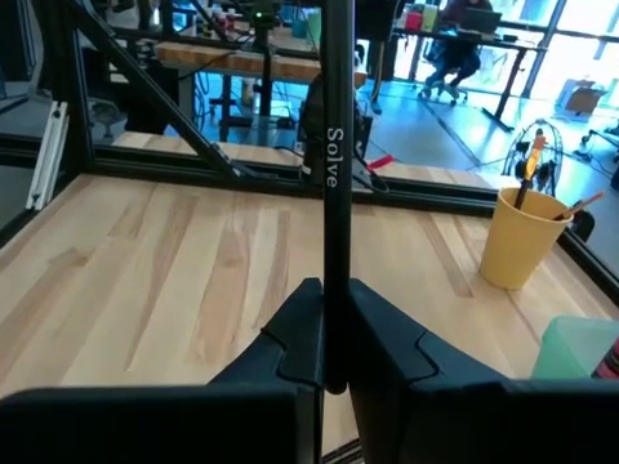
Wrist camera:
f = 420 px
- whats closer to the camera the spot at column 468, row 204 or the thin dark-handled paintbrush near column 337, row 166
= thin dark-handled paintbrush near column 337, row 166
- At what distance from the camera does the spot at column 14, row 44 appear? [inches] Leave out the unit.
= 116.3
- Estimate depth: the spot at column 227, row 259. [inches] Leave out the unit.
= 19.3
